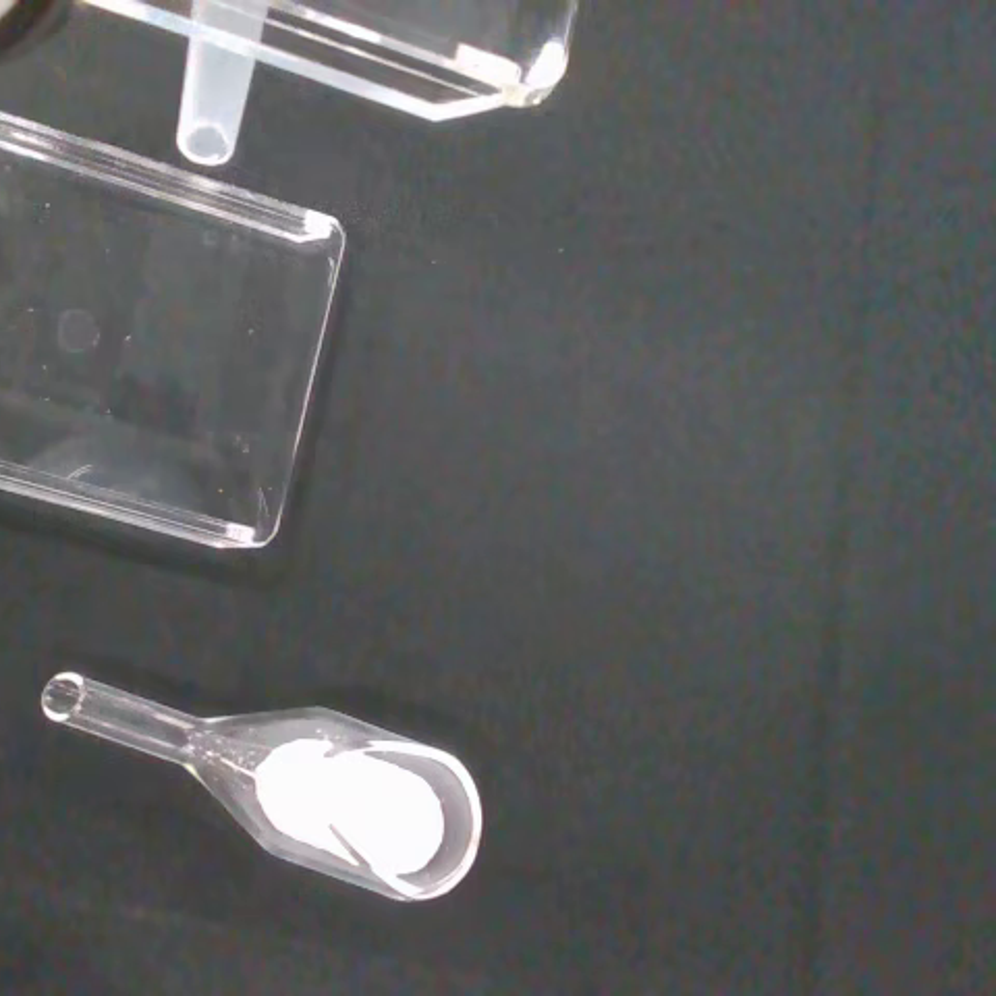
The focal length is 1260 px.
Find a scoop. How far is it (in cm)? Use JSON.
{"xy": [357, 804], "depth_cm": 30.6}
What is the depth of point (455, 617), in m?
0.333
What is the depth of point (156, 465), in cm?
32.4
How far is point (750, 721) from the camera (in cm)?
34.5
